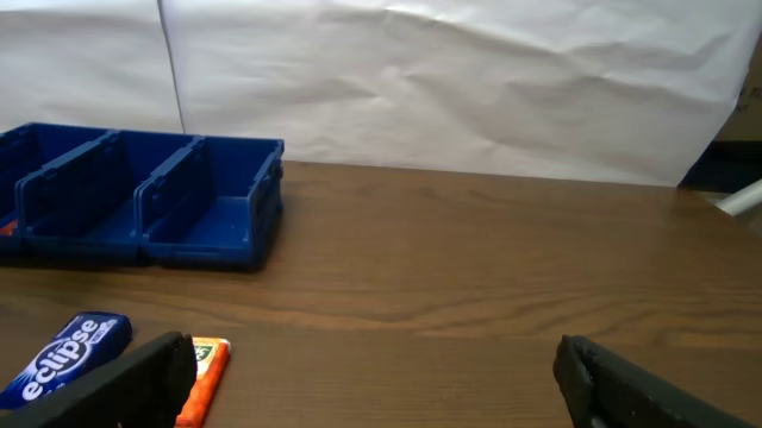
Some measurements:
1. If grasping right here misses the blue rectangular mint pack, should the retry be further to the right or left in the camera view? Answer in JSON.
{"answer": "left"}
2. In a selfie-style mirrored version of this photo, is the orange box at [212, 348] on the right side? Answer in JSON.
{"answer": "yes"}
